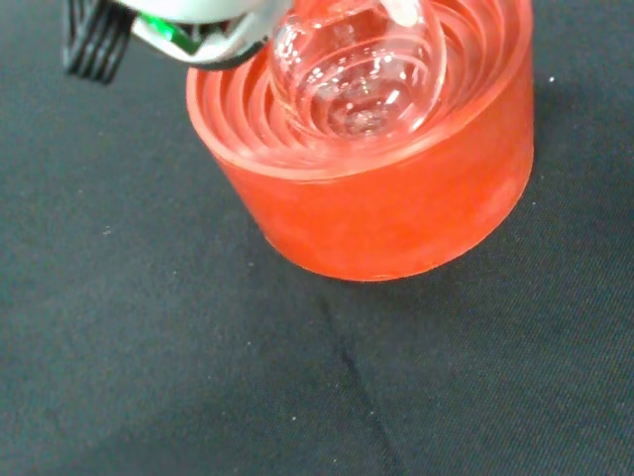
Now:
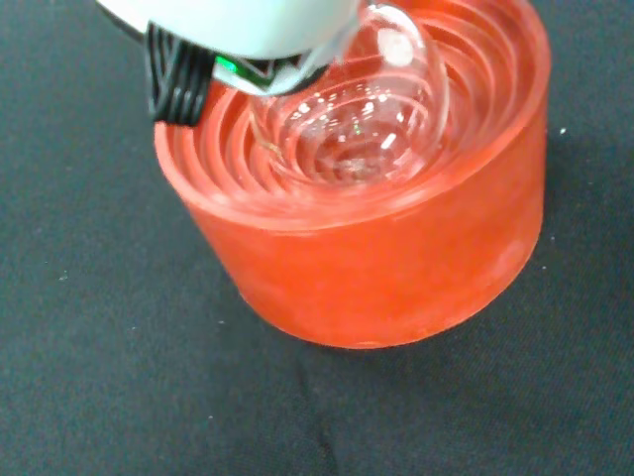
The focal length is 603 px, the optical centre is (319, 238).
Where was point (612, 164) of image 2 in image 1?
[596, 107]
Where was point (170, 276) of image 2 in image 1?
[203, 226]
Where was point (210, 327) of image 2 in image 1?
[242, 269]
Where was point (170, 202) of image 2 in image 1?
[197, 161]
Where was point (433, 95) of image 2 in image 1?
[432, 53]
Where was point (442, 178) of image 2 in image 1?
[441, 128]
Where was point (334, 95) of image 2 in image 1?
[343, 59]
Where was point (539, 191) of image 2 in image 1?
[528, 136]
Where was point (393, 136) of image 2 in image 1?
[397, 92]
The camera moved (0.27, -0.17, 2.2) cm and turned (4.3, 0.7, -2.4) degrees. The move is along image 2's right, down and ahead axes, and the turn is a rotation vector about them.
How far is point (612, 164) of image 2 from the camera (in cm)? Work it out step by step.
Match in image 1: (596, 107)
Lens distortion: small
Without the rotation = (596, 107) rotated by (-4.3, -0.7, 2.4) degrees = (588, 166)
Parallax in x = 588 − 612 = -24 px
Pixels from centre = 588 − 319 = 269 px
Depth = (focal length × move right − pixels from centre × move ahead) / parallax = (603 × 0.27 − 269 × 2.2) / (-24) = (162.81 − 591.8) / (-24) = -428.99 / (-24) = 17.9 cm
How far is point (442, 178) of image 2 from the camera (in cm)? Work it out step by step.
Match in image 1: (441, 128)
Lens distortion: small
Without the rotation = (441, 128) rotated by (-4.3, -0.7, 2.4) degrees = (436, 179)
Parallax in x = 436 − 442 = -6 px, too small to triangulate
Depth by eye ≈ 11.7 cm
